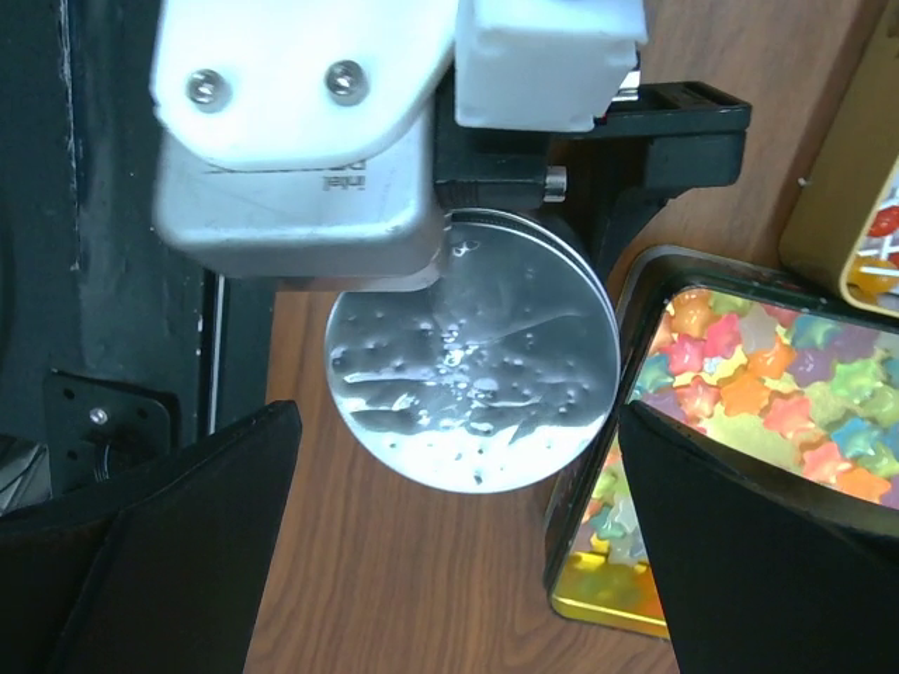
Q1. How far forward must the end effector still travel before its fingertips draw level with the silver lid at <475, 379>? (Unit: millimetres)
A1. 13 mm

